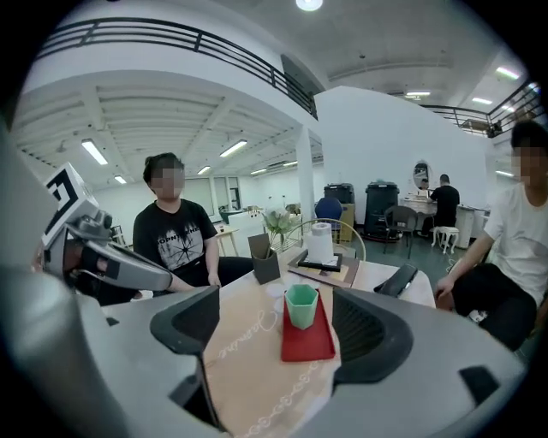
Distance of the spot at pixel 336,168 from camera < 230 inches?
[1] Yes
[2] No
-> [1] Yes
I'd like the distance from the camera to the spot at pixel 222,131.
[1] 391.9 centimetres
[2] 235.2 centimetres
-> [2] 235.2 centimetres
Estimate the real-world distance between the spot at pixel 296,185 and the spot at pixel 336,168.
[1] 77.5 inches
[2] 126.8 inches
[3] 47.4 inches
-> [1] 77.5 inches
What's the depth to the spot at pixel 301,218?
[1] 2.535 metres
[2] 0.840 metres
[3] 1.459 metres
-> [1] 2.535 metres
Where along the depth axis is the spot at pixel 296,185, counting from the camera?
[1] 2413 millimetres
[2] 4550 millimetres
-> [2] 4550 millimetres
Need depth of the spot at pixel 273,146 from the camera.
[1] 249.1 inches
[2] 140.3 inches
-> [2] 140.3 inches
